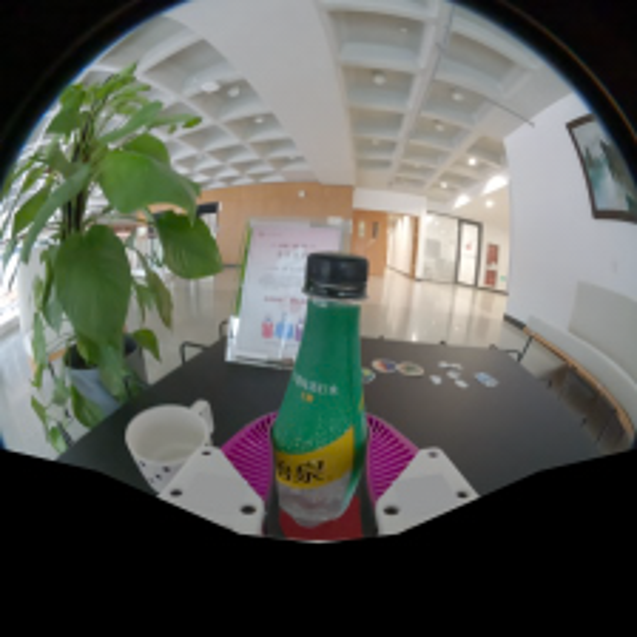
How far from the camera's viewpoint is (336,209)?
718.6cm

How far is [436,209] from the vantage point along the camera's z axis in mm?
6712

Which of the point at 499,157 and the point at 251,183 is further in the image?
the point at 251,183

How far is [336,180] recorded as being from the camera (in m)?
6.43

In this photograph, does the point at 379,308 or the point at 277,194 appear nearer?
the point at 379,308

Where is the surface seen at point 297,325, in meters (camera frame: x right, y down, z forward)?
(-0.044, 0.016, 0.513)

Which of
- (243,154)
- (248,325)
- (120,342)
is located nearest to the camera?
(120,342)

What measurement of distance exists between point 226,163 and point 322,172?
99.27 inches

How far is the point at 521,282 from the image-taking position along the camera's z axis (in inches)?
99.45

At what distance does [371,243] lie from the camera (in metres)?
7.39

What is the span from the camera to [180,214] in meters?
0.54

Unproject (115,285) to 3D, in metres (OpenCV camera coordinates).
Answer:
(-0.373, -0.058, 0.335)

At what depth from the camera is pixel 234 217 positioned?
7.44 meters

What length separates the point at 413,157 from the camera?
4510 mm

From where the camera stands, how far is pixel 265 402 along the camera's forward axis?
1.277ft

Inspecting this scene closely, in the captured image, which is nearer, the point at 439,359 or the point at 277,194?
the point at 439,359

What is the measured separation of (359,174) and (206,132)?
423.8 centimetres

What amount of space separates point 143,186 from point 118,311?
227 millimetres

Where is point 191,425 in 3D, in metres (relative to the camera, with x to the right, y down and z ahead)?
(-0.129, 0.109, 0.211)

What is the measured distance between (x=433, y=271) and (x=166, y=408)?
8.05 metres

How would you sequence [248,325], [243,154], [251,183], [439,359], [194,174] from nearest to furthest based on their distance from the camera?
[248,325] < [439,359] < [243,154] < [194,174] < [251,183]

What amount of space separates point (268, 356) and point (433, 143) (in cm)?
498.7

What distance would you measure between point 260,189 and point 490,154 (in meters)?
6.73
